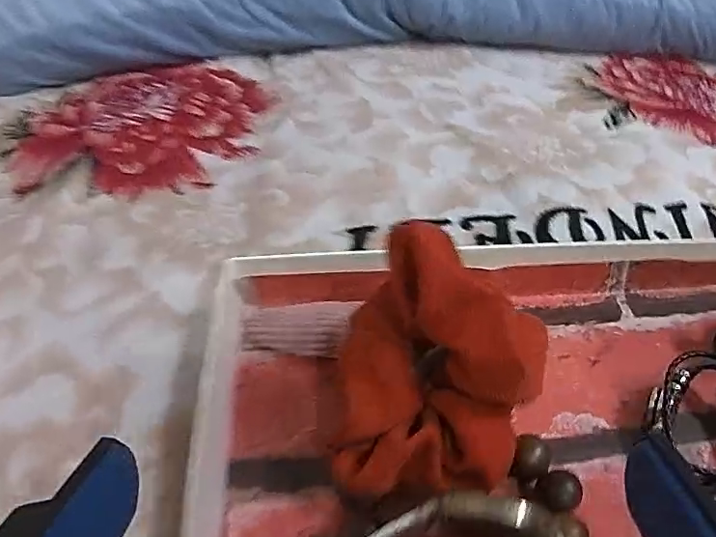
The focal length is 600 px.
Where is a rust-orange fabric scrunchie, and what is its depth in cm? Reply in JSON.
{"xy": [428, 426], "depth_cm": 19.6}
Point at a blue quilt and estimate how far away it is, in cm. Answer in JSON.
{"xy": [65, 7], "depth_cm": 54.7}
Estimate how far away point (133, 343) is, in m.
0.283
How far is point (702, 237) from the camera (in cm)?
36.5
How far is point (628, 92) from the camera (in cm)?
55.6
